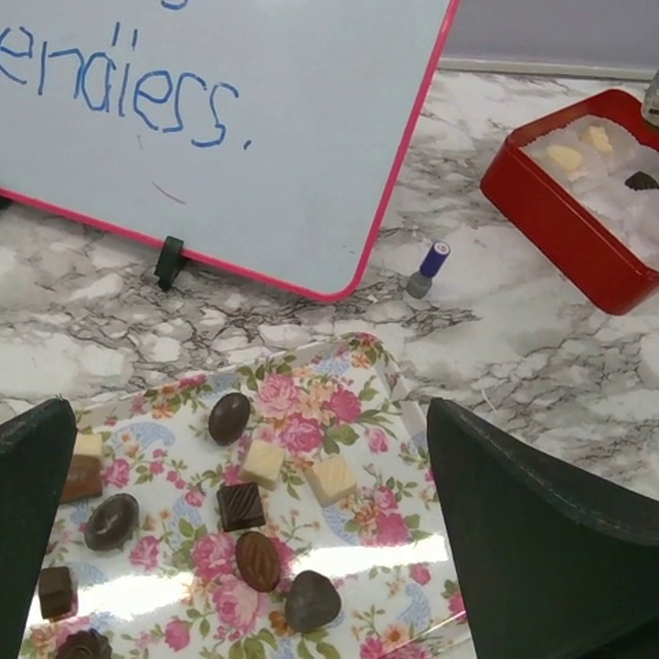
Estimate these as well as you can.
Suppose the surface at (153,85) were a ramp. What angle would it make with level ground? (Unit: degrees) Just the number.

49

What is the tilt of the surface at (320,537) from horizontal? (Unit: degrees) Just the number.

1

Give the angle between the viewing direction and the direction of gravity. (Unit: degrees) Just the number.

34

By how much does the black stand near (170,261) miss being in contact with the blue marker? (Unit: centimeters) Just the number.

18.0

